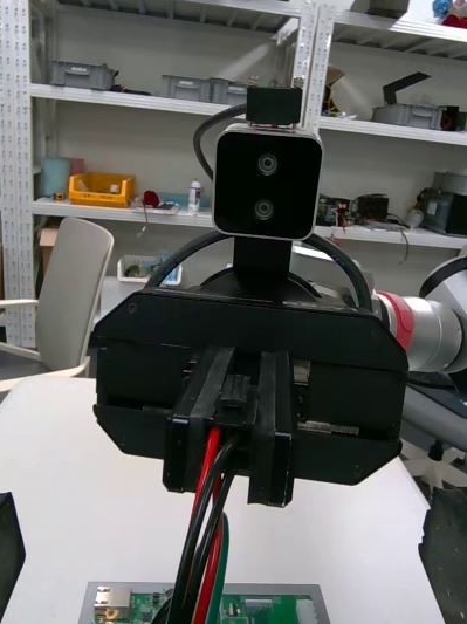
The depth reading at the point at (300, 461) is 0.17 m.
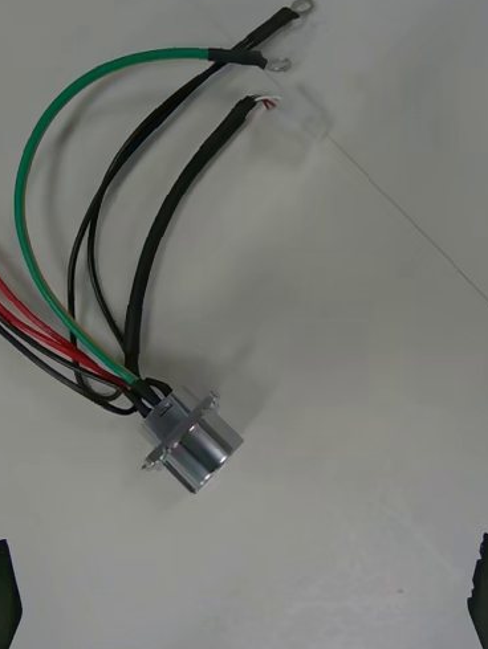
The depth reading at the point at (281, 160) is 0.19 m.
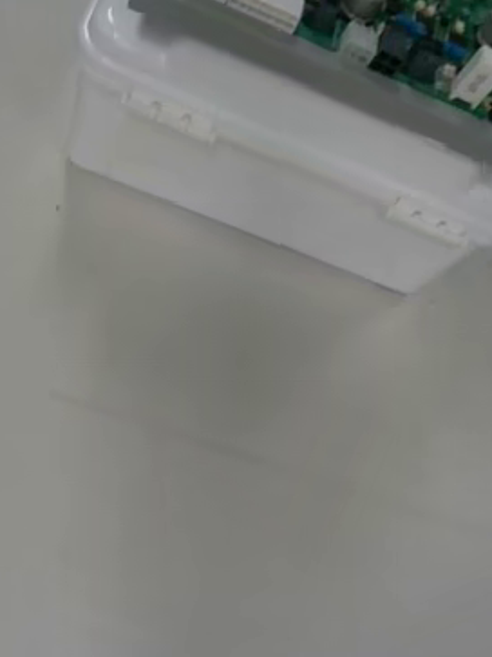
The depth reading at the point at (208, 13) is 0.30 m.
